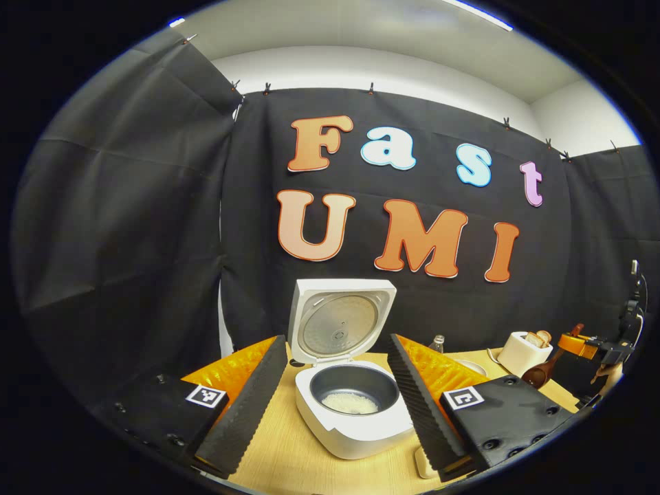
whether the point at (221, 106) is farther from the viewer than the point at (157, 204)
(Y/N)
Y.
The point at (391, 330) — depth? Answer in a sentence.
The z-distance from the camera to the point at (391, 330) is 845 millimetres.
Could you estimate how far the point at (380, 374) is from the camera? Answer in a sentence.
Looking through the camera, the point at (380, 374) is about 433 millimetres away.
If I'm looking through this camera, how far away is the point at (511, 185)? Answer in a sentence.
Looking through the camera, the point at (511, 185) is about 731 millimetres away.
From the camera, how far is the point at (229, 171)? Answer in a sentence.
In camera coordinates, the point at (229, 171) has a depth of 891 millimetres.
